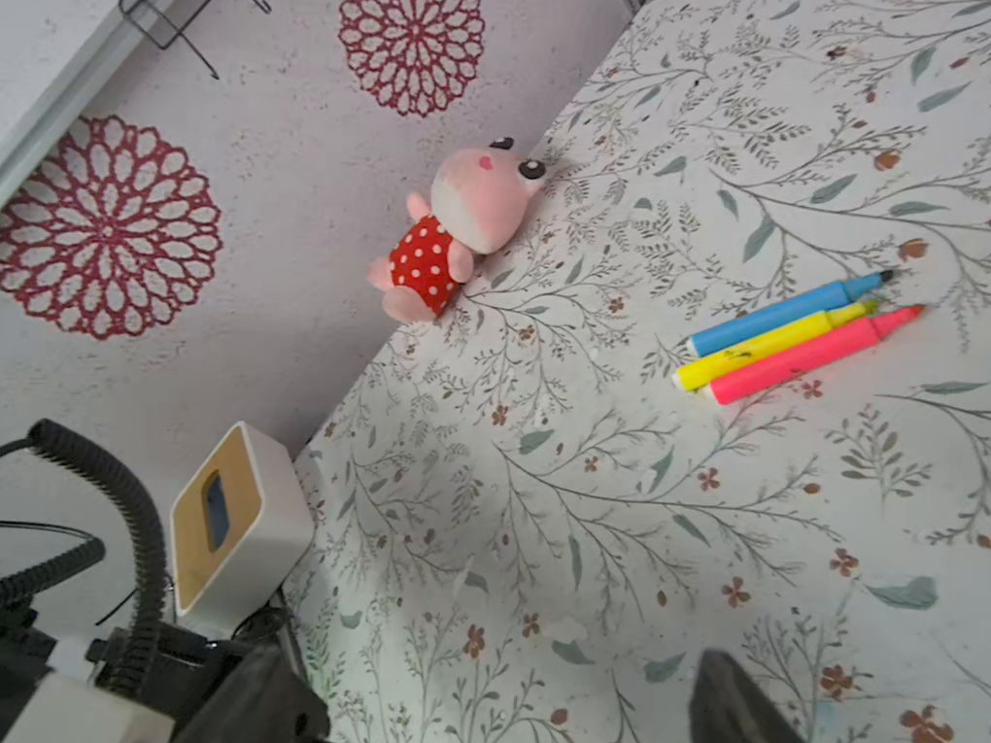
### Which way must the camera pan, right or left, for the blue plastic marker pen seen at (x=837, y=293) to arrive at the middle of the frame? Answer in JSON.
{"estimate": "right"}

### If this image were spun half a turn, would the gripper appear left of the blue plastic marker pen seen at (x=837, y=293)? Answer in JSON.
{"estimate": "no"}

